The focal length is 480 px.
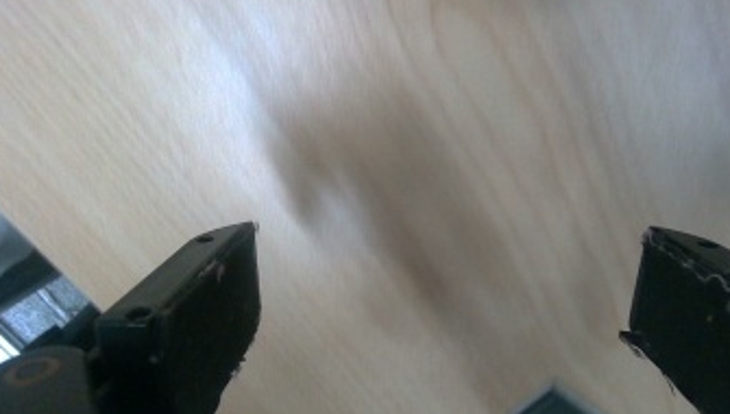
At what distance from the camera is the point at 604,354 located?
0.445ft

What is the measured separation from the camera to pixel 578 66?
107 mm

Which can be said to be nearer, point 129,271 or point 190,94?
point 190,94

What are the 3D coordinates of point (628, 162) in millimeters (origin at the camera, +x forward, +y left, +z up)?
(114, -66, 11)

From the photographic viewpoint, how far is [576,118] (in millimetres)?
112

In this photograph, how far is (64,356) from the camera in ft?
0.21

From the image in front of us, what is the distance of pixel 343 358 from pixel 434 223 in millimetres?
53

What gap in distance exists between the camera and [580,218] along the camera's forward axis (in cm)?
12.1

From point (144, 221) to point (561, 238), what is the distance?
0.11 metres

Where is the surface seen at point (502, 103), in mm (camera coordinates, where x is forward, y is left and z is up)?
(112, -33, 25)

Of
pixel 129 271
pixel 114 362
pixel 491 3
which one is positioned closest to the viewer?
pixel 114 362

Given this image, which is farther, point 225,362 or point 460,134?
point 460,134

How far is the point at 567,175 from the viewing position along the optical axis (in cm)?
11.7

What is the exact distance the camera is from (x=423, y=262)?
5.11 inches

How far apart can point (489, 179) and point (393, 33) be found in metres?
0.04

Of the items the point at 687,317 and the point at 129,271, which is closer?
the point at 687,317

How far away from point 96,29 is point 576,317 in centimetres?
14.4

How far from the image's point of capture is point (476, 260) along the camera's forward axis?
128 millimetres

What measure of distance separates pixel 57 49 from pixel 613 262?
0.15m

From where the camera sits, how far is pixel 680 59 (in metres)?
0.10

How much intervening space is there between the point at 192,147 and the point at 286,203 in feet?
0.09

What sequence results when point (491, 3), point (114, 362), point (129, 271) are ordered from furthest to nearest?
point (129, 271)
point (491, 3)
point (114, 362)

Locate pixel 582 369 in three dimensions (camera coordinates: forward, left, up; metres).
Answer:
(0.138, -0.067, -0.050)
